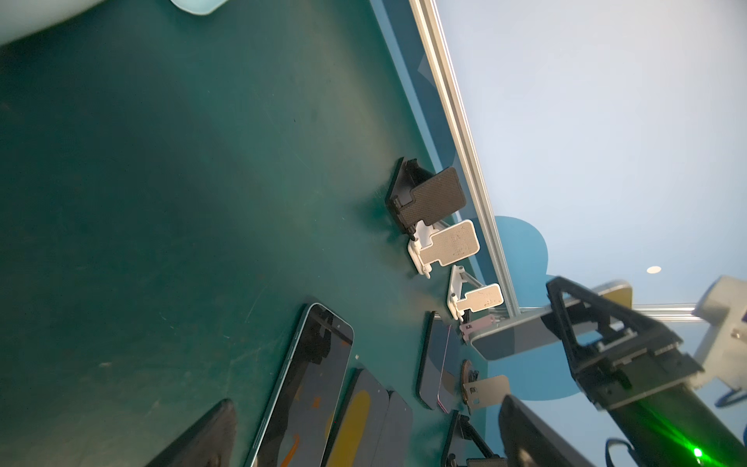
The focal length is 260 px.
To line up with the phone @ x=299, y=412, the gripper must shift left.
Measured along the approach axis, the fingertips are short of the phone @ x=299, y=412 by 78 mm.
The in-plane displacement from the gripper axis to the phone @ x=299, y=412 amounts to 55 mm to the left and 118 mm down.
